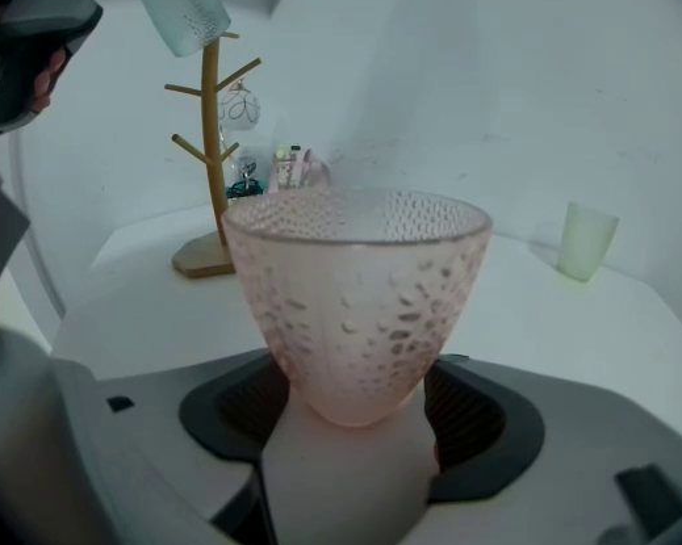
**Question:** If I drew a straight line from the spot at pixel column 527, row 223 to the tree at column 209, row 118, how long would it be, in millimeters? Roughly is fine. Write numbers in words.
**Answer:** five hundred thirty-one millimetres

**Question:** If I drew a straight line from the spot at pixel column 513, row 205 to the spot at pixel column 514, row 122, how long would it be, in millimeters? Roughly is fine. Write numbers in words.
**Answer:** one hundred fifty-five millimetres

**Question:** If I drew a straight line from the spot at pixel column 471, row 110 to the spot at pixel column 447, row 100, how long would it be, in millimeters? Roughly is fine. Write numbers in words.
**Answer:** fifty-three millimetres

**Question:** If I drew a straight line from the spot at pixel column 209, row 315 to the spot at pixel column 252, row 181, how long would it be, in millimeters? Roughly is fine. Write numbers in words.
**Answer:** five hundred eighty-five millimetres

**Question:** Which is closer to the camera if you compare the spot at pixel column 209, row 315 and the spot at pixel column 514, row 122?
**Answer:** the spot at pixel column 209, row 315

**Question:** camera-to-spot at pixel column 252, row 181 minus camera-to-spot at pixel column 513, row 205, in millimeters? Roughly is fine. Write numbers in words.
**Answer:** three hundred fifteen millimetres

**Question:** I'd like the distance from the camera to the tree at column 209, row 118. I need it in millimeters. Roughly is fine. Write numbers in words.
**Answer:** one hundred seventy-six millimetres

